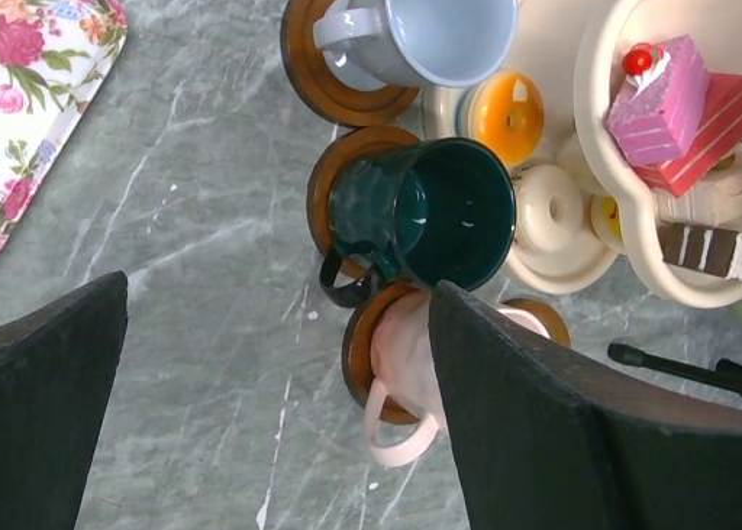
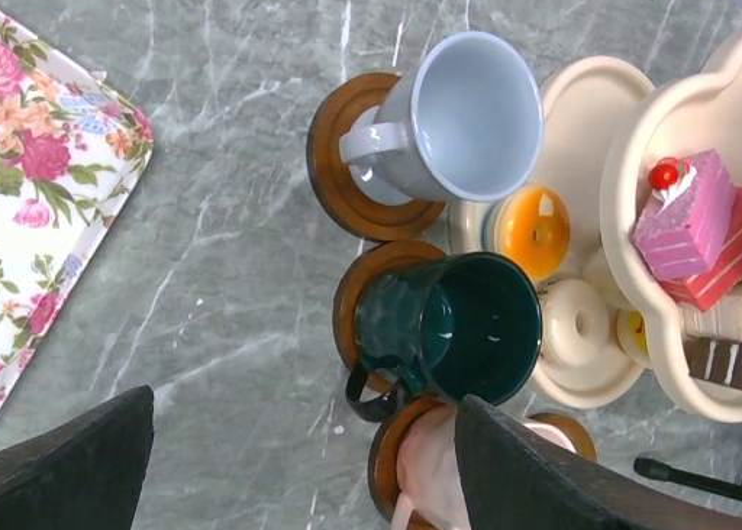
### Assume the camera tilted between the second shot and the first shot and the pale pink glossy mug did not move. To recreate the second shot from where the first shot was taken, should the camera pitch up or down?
up

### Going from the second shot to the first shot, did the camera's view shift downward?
yes

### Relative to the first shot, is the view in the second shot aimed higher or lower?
higher

